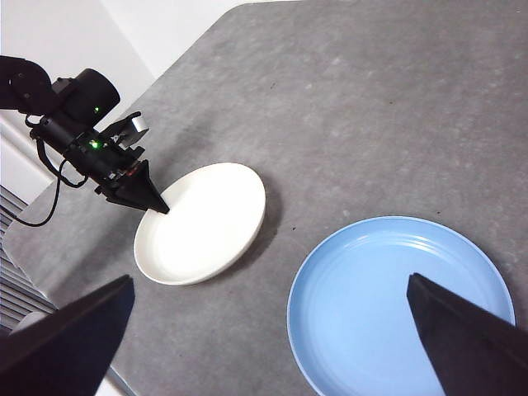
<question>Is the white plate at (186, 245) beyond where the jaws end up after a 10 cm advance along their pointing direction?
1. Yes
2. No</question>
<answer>1</answer>
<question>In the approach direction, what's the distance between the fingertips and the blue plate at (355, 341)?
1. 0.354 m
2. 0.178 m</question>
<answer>2</answer>
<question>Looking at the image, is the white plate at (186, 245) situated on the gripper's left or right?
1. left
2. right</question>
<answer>1</answer>
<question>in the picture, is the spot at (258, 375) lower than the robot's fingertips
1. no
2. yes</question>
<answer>2</answer>
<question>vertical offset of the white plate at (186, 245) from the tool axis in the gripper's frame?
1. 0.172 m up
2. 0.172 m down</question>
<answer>2</answer>
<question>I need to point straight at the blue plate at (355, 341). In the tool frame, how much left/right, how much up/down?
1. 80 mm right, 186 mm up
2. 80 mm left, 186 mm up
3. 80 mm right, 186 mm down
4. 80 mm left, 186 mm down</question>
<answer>3</answer>
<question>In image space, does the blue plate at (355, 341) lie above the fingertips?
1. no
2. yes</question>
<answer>1</answer>
